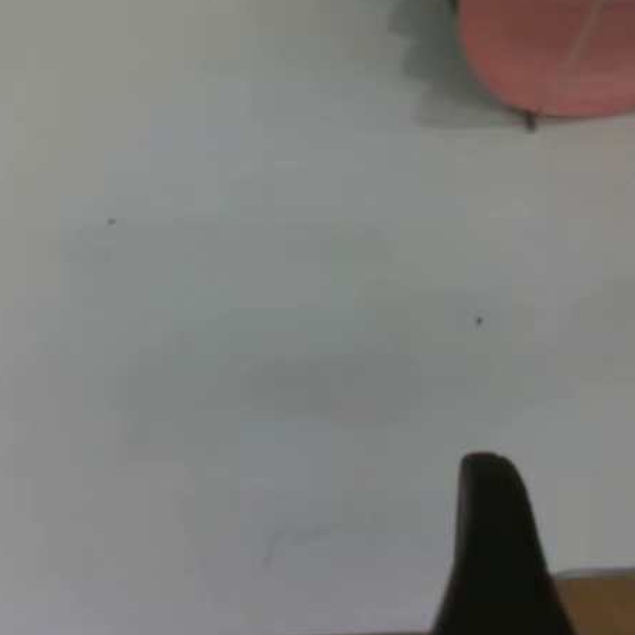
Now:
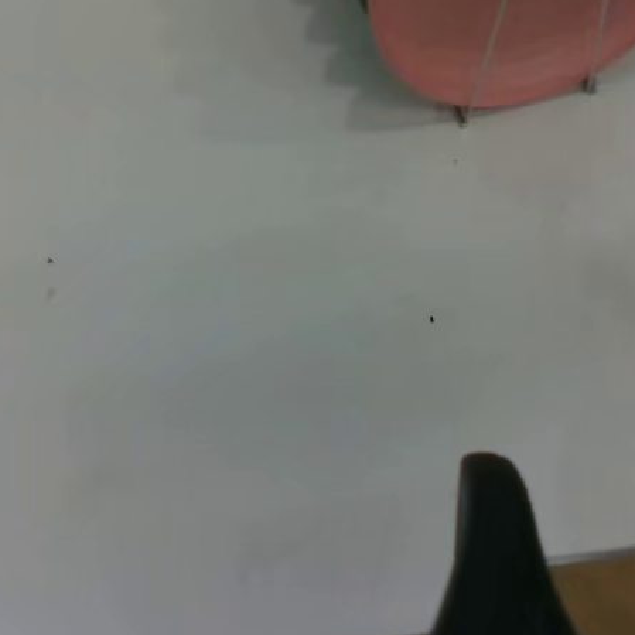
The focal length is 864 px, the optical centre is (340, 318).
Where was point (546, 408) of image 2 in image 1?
[575, 419]
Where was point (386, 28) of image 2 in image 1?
[470, 25]
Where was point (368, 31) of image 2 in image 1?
[450, 26]
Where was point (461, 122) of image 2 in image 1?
[530, 128]
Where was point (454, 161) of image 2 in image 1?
[518, 165]
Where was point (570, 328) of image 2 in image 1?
[610, 345]
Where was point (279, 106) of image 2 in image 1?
[353, 89]
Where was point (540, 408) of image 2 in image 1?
[570, 418]
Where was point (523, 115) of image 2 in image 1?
[594, 128]
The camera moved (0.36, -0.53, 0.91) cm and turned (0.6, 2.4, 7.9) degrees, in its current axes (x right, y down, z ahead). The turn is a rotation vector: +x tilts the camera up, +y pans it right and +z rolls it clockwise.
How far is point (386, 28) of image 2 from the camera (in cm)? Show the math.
In image 1: (470, 25)
Lens distortion: small
Without the rotation = (470, 25) rotated by (-0.6, -2.4, -7.9) degrees = (392, 24)
Parallax in x = 392 − 386 = 6 px, too small to triangulate
Depth ≈ 46.0 cm
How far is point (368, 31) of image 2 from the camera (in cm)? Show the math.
In image 1: (450, 26)
Lens distortion: small
Without the rotation = (450, 26) rotated by (-0.6, -2.4, -7.9) degrees = (373, 27)
Parallax in x = 373 − 368 = 5 px, too small to triangulate
Depth ≈ 57.8 cm
